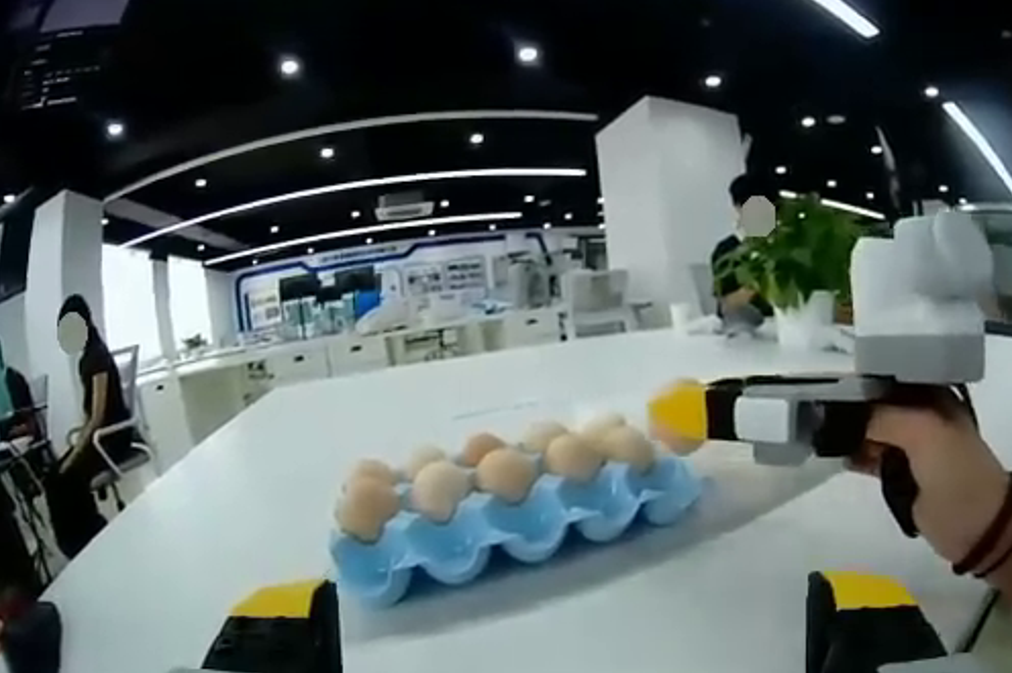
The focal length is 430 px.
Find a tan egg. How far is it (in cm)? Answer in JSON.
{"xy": [509, 472], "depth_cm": 27.3}
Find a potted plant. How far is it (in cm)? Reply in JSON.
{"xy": [798, 264], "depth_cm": 76.9}
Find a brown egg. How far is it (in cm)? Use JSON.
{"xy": [368, 502], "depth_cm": 24.1}
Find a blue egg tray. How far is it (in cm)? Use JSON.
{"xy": [453, 563], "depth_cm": 21.9}
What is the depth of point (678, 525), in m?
0.28
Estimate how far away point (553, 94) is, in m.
3.49
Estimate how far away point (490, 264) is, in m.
6.09
